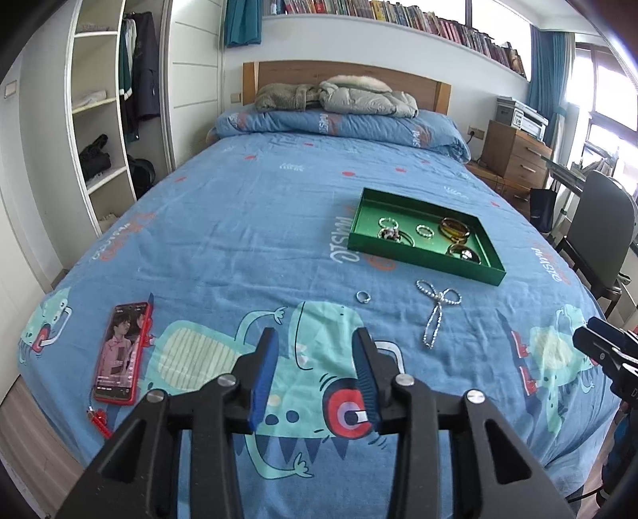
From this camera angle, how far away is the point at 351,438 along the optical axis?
20.3 centimetres

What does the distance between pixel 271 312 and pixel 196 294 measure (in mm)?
119

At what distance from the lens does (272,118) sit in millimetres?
1186

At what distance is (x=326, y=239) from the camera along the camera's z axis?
0.431 m

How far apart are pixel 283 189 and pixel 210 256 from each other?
0.291 meters

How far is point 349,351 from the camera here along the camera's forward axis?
276 mm

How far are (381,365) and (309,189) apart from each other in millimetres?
571

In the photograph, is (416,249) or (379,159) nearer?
(416,249)

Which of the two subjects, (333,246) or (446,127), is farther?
(446,127)

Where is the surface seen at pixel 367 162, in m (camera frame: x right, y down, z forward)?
(0.196, -0.403, 0.853)

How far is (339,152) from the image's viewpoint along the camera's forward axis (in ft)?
3.090

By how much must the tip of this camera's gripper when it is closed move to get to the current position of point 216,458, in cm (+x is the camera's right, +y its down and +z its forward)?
(-2.5, 1.3, -8.6)

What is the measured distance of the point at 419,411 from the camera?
61mm

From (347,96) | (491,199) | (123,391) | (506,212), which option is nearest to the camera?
(123,391)

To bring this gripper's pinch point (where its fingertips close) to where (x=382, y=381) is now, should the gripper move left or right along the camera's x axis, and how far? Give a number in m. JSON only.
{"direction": "right", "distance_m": 0.024}

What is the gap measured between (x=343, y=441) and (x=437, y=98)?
2.068 m

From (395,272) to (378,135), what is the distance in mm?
1146

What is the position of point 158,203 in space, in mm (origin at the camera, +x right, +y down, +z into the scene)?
(-433, -183, 559)

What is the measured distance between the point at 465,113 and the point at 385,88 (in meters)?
0.818

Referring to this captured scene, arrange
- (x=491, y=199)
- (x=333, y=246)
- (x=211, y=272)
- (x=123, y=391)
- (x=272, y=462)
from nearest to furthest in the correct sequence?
(x=272, y=462)
(x=123, y=391)
(x=211, y=272)
(x=333, y=246)
(x=491, y=199)

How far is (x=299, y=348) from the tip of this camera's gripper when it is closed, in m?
0.159

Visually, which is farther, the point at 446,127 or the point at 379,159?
the point at 446,127

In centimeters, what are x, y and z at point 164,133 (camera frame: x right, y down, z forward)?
(-88.9, -79.8, 107.3)

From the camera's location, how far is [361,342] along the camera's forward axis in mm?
104

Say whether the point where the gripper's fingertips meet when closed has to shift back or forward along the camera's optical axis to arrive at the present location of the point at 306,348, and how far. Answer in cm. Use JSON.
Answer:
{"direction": "forward", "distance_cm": 14.7}

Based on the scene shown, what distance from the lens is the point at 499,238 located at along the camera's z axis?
50.4 cm

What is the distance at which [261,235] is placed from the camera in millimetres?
435
